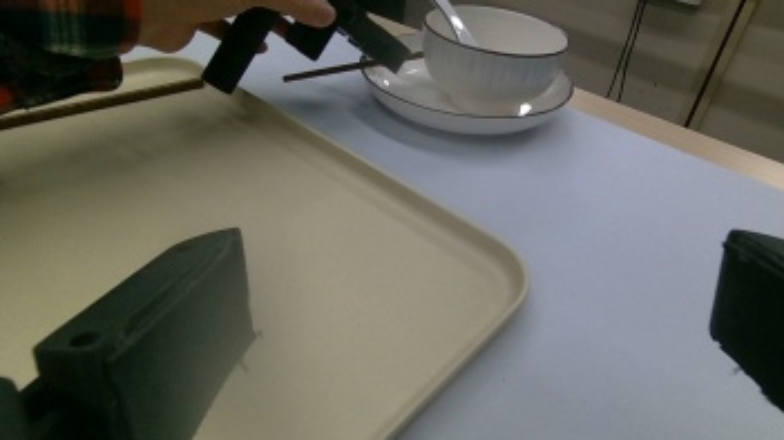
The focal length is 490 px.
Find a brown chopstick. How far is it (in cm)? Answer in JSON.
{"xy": [340, 70], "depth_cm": 42.6}
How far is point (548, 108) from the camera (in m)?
0.379
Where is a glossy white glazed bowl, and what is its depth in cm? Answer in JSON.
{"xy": [492, 74], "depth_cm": 34.4}
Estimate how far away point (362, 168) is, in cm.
31.1
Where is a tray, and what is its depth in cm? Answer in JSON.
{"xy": [389, 287], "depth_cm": 24.5}
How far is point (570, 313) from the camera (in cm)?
24.7
